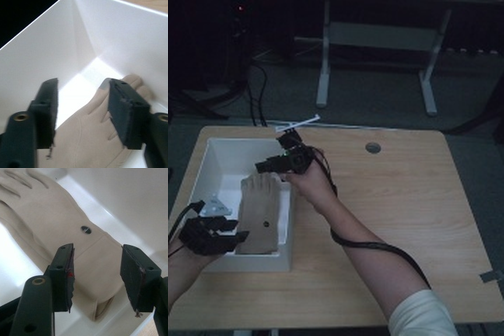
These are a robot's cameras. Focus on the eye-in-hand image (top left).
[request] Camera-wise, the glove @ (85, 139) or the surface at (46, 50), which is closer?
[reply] It looks like the glove @ (85, 139) is nearer.
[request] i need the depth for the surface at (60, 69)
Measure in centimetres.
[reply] It's 28.2 centimetres away.
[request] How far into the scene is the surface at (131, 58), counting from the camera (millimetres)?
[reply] It's 219 millimetres away.
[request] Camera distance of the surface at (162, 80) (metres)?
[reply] It's 0.199 metres away.
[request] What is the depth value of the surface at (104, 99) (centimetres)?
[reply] Roughly 22.2 centimetres from the viewpoint.
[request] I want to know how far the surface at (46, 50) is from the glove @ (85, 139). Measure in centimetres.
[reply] Around 14.2 centimetres, point to point.
